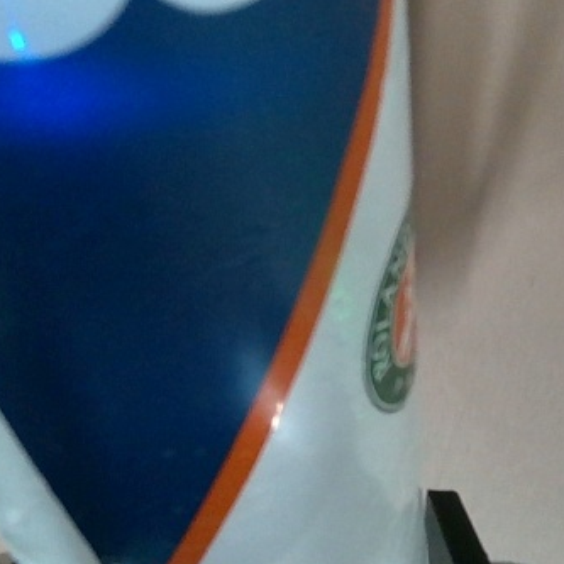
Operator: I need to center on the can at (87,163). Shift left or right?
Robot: left
